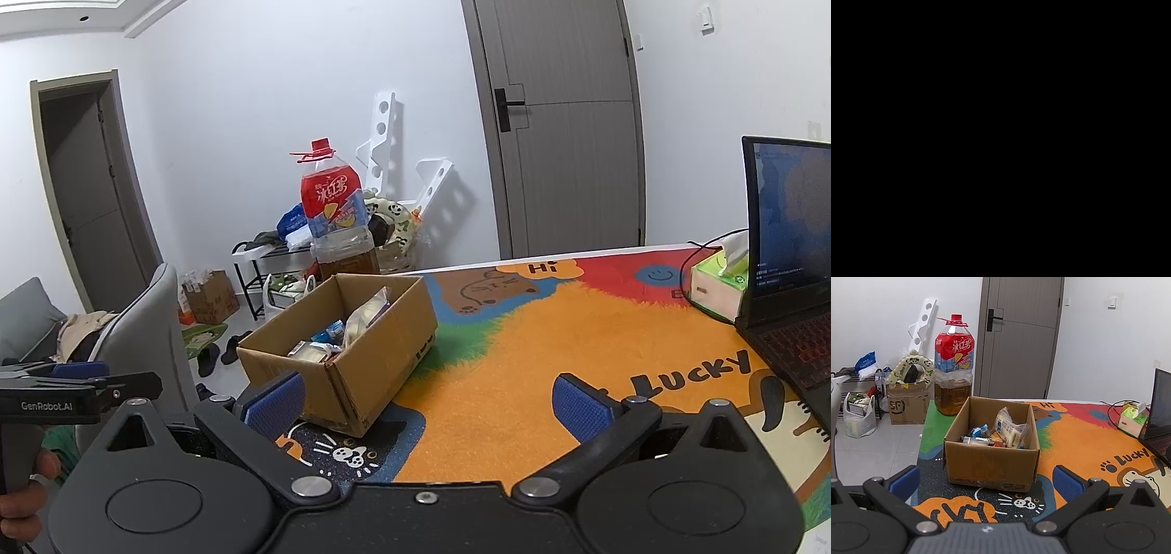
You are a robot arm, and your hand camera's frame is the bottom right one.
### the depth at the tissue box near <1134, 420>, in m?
about 0.606 meters

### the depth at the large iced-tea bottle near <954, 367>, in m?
about 0.546 meters

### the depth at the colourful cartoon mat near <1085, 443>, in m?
about 0.550 meters

